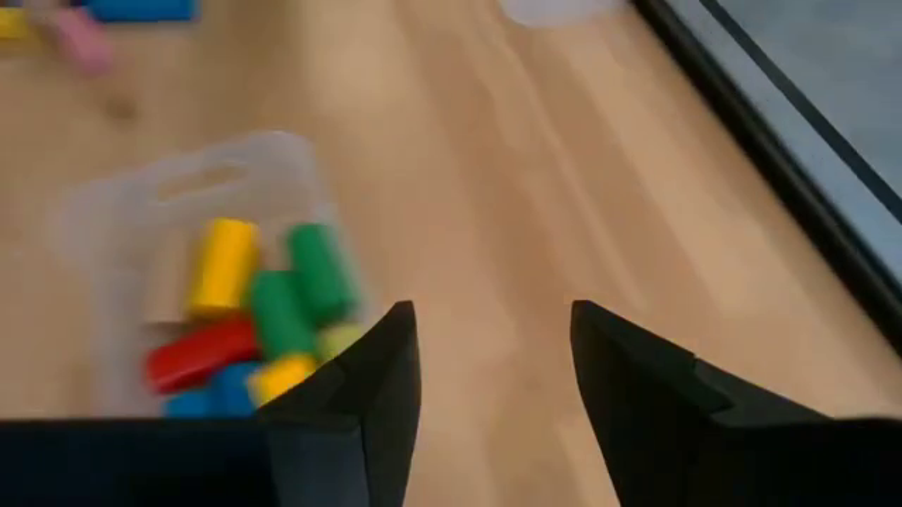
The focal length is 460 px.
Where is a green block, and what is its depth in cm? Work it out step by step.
Location: (286, 335)
Opposite edges: (255, 320), (302, 310)
Span in pixels = sqrt((302 - 255)^2 + (320 - 310)^2) = 48 px
True span ≈ 2.7 cm
Distance = focal length * true span / span in pixels = 460 * 2.7 / 48 = 25.9 cm
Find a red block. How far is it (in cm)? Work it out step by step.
Location: (183, 364)
Opposite edges: (192, 332), (211, 373)
Span in pixels = sqrt((211 - 192)^2 + (373 - 332)^2) = 45 px
True span ≈ 2.7 cm
Distance = focal length * true span / span in pixels = 460 * 2.7 / 45 = 27.6 cm
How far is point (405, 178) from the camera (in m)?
0.360
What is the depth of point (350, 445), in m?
0.061
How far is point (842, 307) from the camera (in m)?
0.324
